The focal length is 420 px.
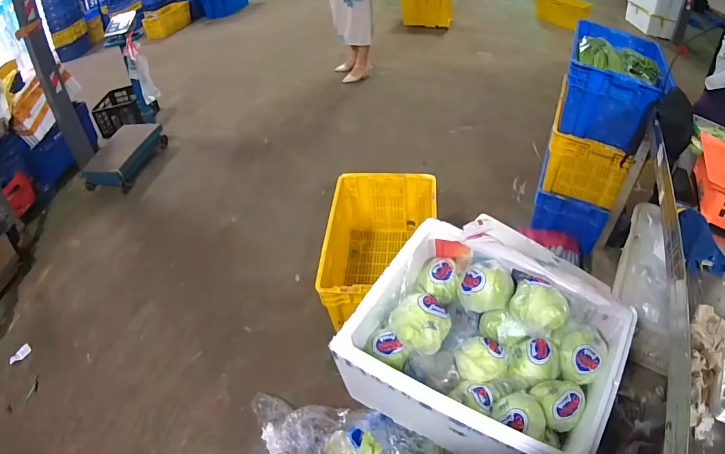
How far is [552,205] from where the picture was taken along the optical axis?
1.603 metres

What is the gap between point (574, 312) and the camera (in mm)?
901

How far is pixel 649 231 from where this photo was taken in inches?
49.57

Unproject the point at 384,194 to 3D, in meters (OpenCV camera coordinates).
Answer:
(0.089, -0.133, 1.752)

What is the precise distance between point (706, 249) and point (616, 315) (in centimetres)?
27.2

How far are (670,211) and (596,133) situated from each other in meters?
0.613

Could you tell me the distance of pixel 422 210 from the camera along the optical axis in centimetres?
171.8

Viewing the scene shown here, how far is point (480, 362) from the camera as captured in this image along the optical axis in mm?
890

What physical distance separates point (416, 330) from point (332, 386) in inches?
26.60

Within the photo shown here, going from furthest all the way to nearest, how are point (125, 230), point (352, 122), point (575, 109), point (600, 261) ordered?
1. point (352, 122)
2. point (125, 230)
3. point (600, 261)
4. point (575, 109)

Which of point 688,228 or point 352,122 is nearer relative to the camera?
point 688,228

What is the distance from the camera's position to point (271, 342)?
159.5 cm

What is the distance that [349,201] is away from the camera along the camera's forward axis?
5.784 feet

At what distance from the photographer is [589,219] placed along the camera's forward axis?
1564 mm

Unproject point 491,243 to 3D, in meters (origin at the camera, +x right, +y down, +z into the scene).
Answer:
(0.315, 0.039, 1.001)

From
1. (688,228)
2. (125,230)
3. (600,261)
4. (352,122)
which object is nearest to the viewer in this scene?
(688,228)

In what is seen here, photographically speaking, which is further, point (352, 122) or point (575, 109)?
point (352, 122)

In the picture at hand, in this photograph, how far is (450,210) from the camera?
1.911 meters

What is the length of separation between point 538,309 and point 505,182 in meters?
1.292

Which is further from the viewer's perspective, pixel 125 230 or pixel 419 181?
pixel 125 230

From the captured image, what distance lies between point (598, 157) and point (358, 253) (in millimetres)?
1051

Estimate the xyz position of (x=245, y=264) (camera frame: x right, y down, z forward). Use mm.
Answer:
(-538, 160, 1873)

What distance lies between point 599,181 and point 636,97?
395mm
